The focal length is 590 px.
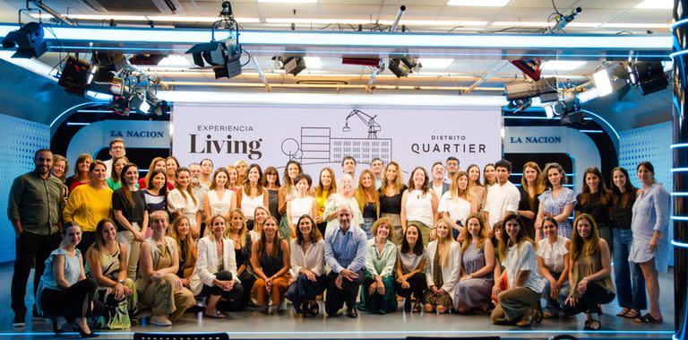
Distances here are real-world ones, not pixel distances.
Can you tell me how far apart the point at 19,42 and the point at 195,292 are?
2533 millimetres

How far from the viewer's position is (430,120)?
896 cm

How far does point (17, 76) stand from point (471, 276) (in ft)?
24.1

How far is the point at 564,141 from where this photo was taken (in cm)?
1163

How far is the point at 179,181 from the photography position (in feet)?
19.5

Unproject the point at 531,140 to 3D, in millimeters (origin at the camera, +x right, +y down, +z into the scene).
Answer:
(3699, -583, 11625)

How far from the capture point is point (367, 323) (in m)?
5.12

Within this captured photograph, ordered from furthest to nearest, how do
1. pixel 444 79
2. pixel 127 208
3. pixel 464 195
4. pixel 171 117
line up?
pixel 444 79
pixel 171 117
pixel 464 195
pixel 127 208

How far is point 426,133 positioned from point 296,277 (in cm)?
418

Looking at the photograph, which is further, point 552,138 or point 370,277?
point 552,138

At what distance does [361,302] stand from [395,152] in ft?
11.9

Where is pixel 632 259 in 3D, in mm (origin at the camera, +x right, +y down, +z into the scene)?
(2549, 790, 5203)

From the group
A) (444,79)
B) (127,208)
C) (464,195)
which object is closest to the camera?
(127,208)

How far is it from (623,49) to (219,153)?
224 inches

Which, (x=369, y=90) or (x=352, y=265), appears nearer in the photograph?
(x=352, y=265)

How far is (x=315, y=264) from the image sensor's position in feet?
18.6

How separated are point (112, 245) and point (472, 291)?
3240 millimetres

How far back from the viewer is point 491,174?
6730 millimetres

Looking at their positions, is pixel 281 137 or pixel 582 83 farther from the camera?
pixel 582 83

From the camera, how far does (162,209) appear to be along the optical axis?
5684 mm

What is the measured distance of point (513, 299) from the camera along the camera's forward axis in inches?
198

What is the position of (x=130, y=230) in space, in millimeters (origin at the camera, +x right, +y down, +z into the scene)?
(-1927, 541, 5320)

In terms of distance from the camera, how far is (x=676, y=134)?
3523 millimetres
